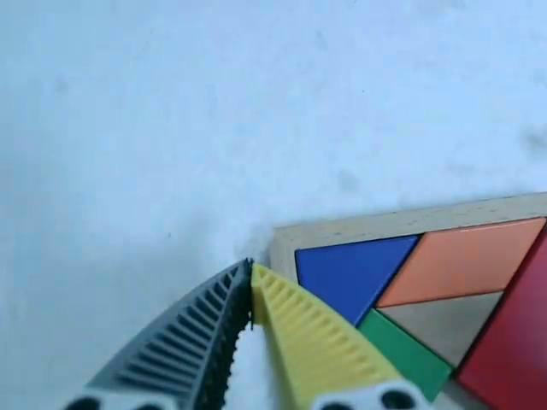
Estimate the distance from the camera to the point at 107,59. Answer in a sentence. The depth is 17.8 centimetres.
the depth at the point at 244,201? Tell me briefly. 16.2 centimetres, roughly.
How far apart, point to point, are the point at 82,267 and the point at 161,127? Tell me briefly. Estimated: 6.7 centimetres.
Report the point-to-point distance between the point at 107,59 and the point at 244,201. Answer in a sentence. It comes to 9.3 centimetres.
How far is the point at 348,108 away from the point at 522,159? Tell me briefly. Roughly 7.8 centimetres.
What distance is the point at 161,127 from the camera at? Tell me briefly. Approximately 17.0 centimetres.
